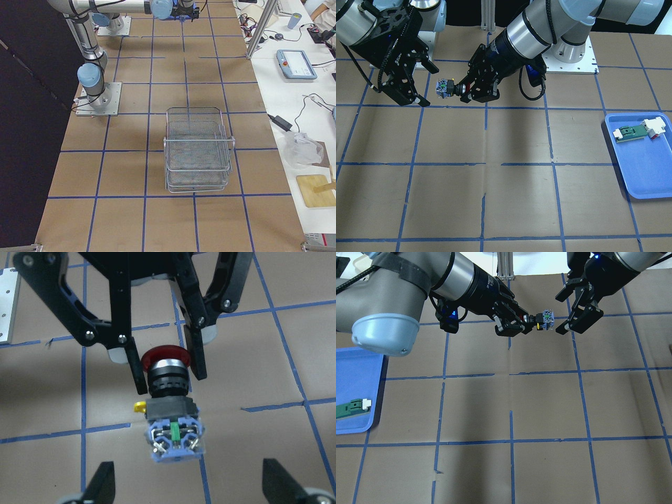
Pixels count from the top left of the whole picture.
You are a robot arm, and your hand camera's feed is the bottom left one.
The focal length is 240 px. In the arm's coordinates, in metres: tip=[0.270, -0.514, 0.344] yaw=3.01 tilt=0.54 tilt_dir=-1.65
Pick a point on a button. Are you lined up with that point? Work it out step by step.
Button: at (170, 411)
Going straight down, the gripper lands at: (187, 466)
Offset right in the picture ≈ -0.009 m
Offset up in the picture ≈ 0.027 m
Picture right, in the arm's axes = (cos(yaw), sin(yaw)) = (cos(3.01), sin(3.01)) = (-0.991, 0.131)
Picture up, in the arm's axes = (-sin(yaw), cos(yaw)) = (-0.131, -0.991)
Move = offset right * picture right + offset up * picture up = -0.009 * (-0.991, 0.131) + 0.027 * (-0.131, -0.991) = (0.005, -0.028) m
Goal = tip + move = (0.270, -0.514) + (0.005, -0.028) = (0.275, -0.542) m
Distance to move = sqrt(0.005^2 + (-0.028)^2) = 0.028 m
Lined up (within 0.02 m)? 0.028 >= 0.02, so no
